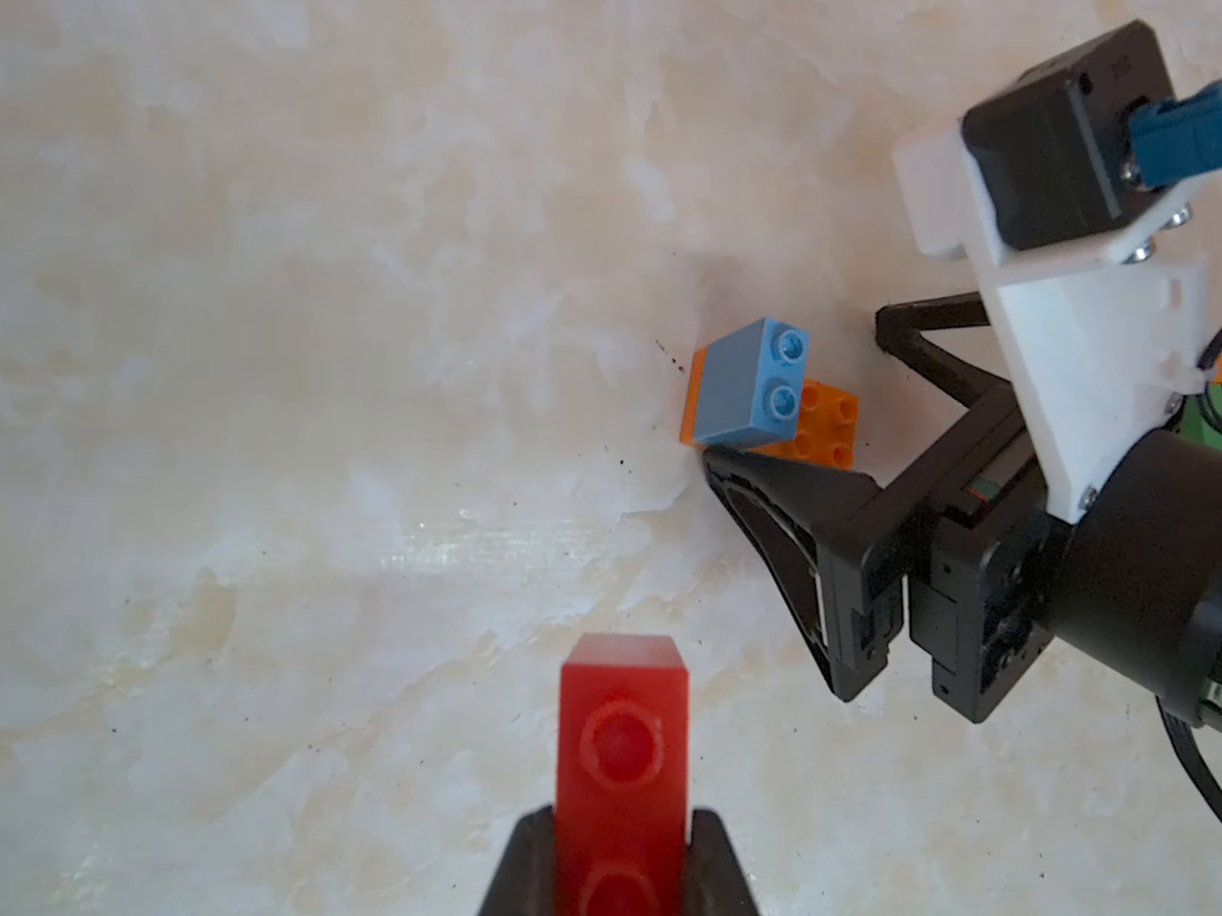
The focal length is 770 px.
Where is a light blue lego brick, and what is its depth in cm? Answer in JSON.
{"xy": [756, 362], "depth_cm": 23.2}
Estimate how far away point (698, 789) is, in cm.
25.2
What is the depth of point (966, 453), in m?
0.201
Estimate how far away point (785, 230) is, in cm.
29.2
